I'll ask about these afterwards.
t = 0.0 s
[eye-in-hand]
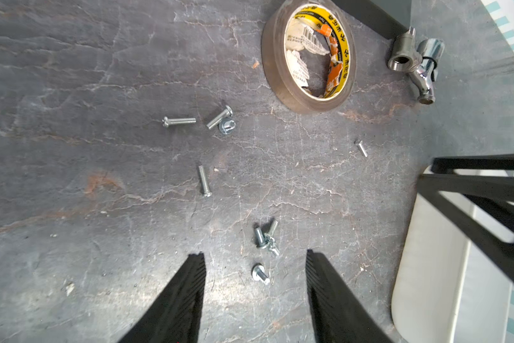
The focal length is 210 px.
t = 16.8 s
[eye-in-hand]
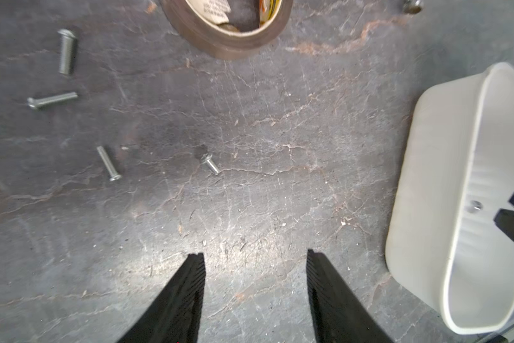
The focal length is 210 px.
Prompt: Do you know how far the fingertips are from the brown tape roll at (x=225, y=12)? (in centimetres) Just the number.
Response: 15.5

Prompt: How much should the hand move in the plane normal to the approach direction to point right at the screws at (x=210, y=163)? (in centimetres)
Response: left 3.1 / up 0.7

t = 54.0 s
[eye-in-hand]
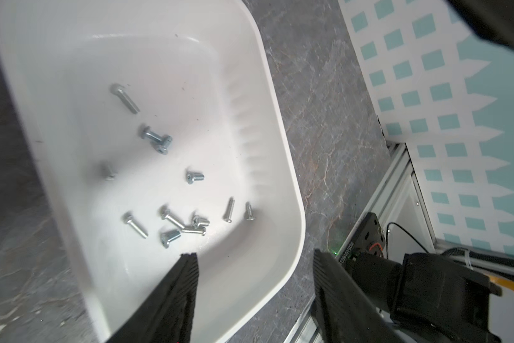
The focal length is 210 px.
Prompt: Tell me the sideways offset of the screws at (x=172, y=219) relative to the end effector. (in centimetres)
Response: left 7.1

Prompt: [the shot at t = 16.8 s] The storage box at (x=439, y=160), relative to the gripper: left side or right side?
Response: right

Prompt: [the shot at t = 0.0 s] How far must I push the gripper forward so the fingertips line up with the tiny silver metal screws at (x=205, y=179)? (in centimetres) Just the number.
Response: 6.8

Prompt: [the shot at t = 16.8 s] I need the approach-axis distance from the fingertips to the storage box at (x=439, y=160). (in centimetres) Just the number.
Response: 12.2

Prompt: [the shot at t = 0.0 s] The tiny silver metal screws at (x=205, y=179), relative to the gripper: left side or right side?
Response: left

